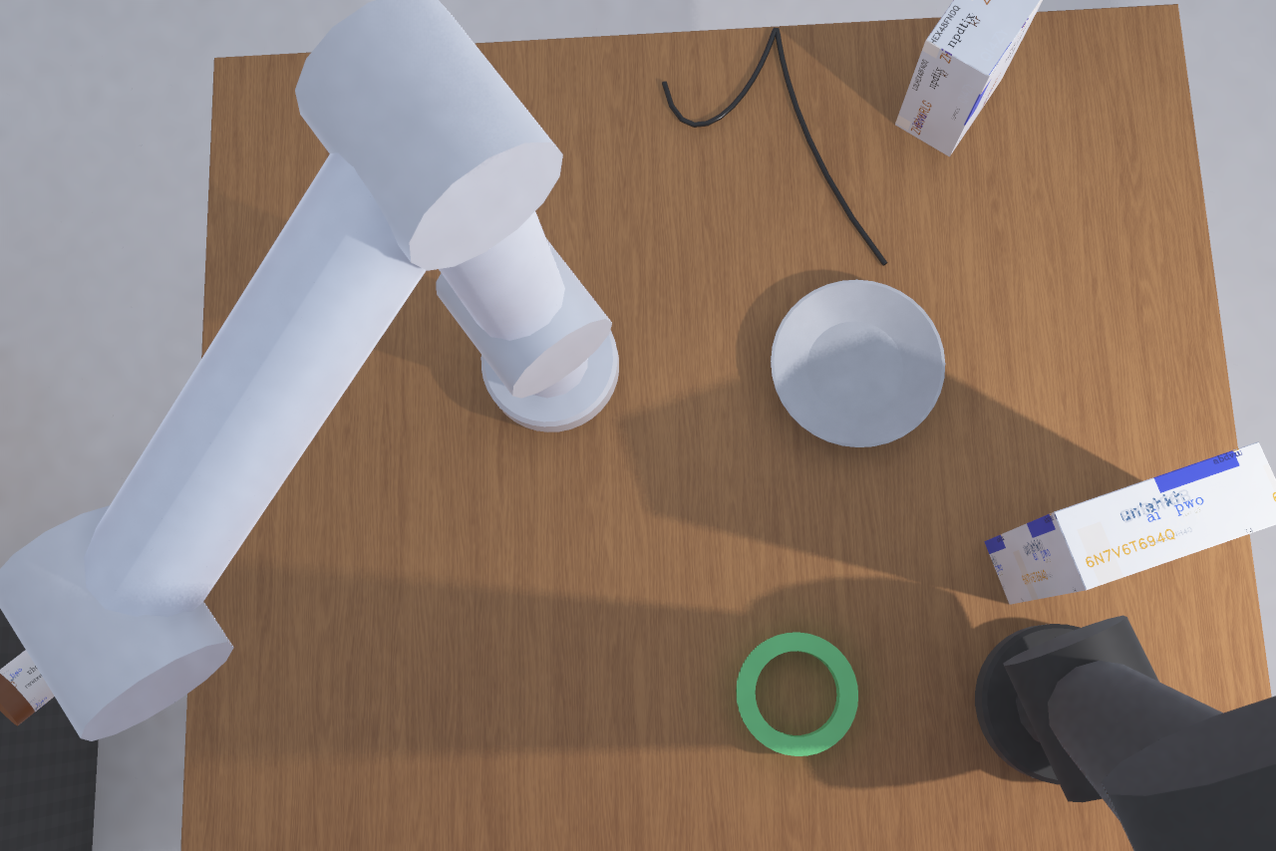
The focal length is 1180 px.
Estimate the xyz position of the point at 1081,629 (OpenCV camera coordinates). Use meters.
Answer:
(0.375, 0.172, 1.000)

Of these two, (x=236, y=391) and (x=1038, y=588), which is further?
(x=1038, y=588)

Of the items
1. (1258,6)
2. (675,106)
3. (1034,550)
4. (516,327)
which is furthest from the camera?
(1258,6)

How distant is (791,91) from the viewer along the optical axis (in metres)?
1.204

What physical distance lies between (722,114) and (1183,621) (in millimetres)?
658

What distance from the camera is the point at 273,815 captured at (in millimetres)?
1094

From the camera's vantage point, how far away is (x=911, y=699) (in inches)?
42.76

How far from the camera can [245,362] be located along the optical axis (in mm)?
651

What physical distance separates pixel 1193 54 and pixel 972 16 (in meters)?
1.375

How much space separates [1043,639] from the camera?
105.7 cm

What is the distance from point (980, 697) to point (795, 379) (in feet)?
1.105

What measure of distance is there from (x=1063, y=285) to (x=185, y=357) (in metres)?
1.581

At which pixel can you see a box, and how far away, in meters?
[1137, 526], 0.888 meters

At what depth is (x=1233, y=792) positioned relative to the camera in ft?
1.234

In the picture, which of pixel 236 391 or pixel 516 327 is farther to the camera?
pixel 516 327

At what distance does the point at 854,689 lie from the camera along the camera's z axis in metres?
1.067

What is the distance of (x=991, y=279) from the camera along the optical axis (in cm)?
116.1

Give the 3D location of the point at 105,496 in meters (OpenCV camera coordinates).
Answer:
(-0.945, 0.126, 2.100)
